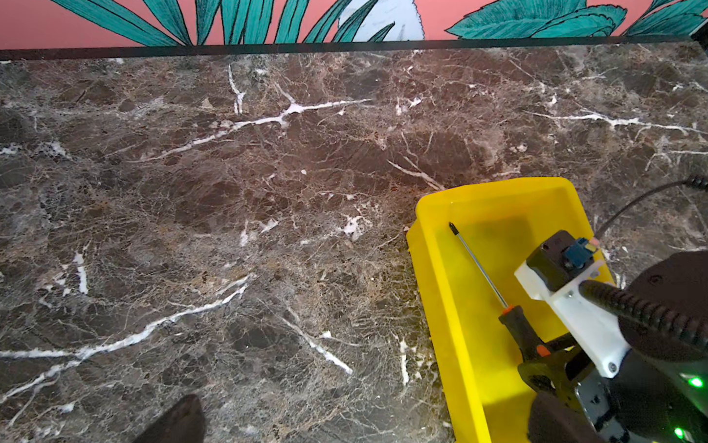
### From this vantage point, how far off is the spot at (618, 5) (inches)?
20.8 inches

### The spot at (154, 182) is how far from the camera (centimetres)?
35.9 centimetres

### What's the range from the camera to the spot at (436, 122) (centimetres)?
43.6 centimetres

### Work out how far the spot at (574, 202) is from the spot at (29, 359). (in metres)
0.518 metres

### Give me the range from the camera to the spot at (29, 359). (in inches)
11.4 inches

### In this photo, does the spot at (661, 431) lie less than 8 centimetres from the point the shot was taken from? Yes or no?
no

